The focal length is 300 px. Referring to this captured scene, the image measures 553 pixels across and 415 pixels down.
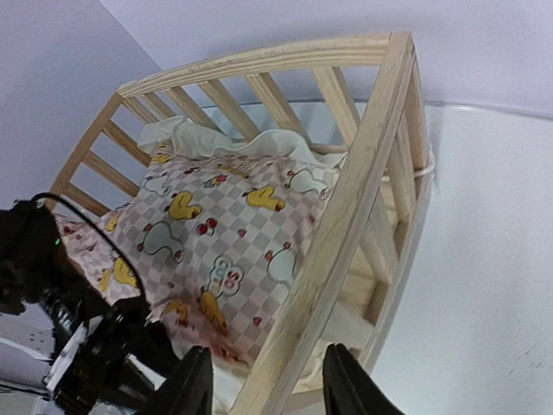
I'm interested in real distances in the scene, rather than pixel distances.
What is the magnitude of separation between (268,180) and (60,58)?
669 mm

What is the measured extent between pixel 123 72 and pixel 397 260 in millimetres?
833

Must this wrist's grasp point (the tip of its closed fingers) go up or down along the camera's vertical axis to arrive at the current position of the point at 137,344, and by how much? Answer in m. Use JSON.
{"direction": "down", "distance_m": 0.062}

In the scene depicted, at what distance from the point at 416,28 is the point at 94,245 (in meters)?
0.618

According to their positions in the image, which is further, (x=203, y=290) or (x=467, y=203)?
(x=467, y=203)

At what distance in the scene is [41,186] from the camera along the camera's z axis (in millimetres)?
596

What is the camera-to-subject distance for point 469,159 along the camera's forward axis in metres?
0.420

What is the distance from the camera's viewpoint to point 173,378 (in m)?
0.071

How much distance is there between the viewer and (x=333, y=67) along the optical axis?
0.255 meters

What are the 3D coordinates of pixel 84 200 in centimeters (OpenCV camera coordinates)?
(-34.9, -1.5, 48.4)

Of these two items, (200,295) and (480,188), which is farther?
(480,188)

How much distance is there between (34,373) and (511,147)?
1.293m

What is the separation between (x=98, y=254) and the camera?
1.233 ft

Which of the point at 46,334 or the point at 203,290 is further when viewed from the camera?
the point at 46,334

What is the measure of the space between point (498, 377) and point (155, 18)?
0.977 metres

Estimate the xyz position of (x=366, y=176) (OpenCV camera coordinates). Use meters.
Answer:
(0.054, -0.017, 0.159)

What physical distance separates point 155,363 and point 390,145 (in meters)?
0.249

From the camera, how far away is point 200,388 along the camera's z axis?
3.34 inches

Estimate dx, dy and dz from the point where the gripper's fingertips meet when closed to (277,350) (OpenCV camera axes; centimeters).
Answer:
(0.4, 1.5, 3.6)

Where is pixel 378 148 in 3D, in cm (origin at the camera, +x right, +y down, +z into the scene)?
(6.4, -3.5, 16.5)

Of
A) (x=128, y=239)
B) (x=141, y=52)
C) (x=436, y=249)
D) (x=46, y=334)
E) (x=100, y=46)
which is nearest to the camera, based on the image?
(x=128, y=239)

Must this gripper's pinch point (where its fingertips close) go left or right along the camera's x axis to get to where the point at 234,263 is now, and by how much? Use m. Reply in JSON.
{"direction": "left", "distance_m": 0.036}

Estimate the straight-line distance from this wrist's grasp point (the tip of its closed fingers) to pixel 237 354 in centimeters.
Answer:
21.3

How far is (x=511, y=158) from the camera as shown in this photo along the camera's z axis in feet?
1.250

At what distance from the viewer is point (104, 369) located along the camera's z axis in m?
0.192

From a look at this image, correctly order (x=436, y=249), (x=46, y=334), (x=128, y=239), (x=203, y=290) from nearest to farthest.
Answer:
(x=203, y=290)
(x=128, y=239)
(x=436, y=249)
(x=46, y=334)

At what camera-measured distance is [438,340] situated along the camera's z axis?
32.5 cm
